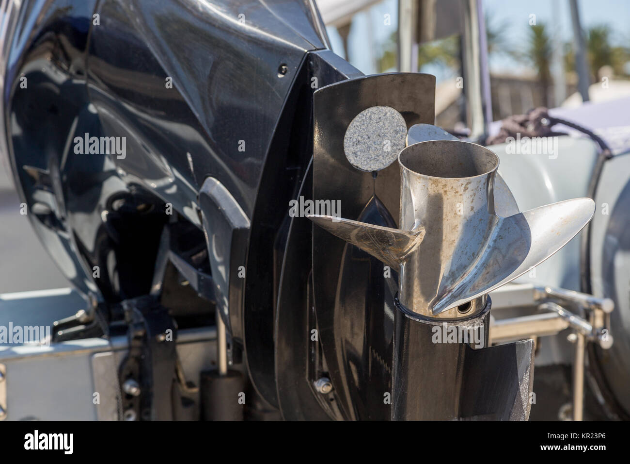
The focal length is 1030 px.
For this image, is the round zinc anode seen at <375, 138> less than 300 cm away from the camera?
yes
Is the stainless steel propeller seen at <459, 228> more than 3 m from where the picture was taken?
no
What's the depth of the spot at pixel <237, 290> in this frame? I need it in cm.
about 150.2 cm
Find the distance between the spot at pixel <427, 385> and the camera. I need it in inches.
about 51.6 in
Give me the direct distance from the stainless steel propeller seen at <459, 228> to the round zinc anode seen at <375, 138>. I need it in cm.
about 19.8 cm
